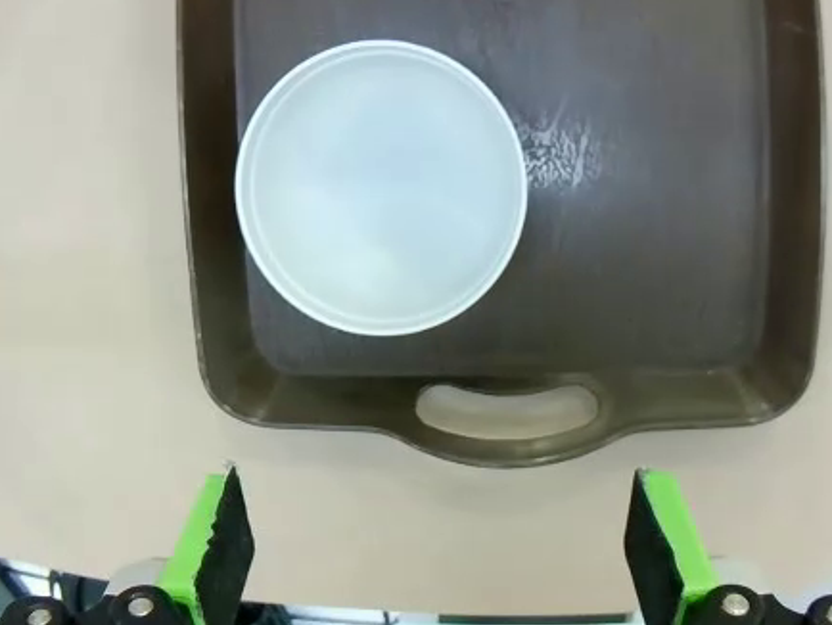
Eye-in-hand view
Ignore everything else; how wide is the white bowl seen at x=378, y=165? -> about 11.3 centimetres
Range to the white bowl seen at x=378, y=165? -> about 30.3 centimetres
